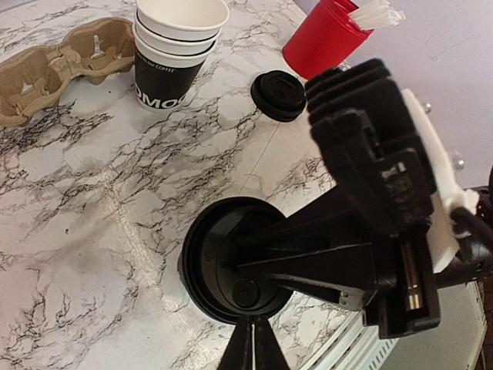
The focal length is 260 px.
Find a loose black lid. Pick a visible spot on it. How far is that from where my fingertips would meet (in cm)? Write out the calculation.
Where the fingertips would meet: at (253, 325), depth ≈ 9.3 cm
Loose black lid: at (280, 95), depth ≈ 36.8 cm
Forward = object depth − fingertip depth = 36.8 − 9.3 = 27.5 cm
Right of the fingertips ≈ 4.2 cm
Down from the fingertips ≈ -19.4 cm
Total distance = √(forward² + right² + down²) = √(27.5² + 4.2² + (-19.4)²) = 33.9 cm
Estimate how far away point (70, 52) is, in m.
0.230
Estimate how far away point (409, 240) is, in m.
0.104
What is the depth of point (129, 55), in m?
0.289
